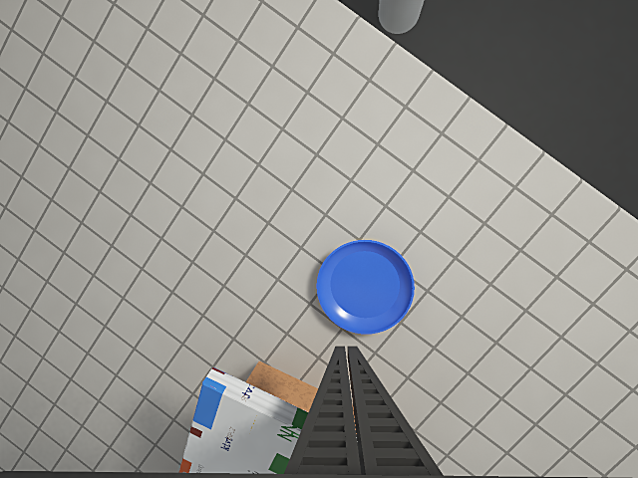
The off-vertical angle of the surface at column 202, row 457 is 70 deg.
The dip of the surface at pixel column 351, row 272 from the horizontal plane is 0 deg.
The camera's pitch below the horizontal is 80 deg.
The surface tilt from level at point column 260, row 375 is 90 deg.
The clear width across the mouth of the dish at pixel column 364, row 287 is 2.0 in.
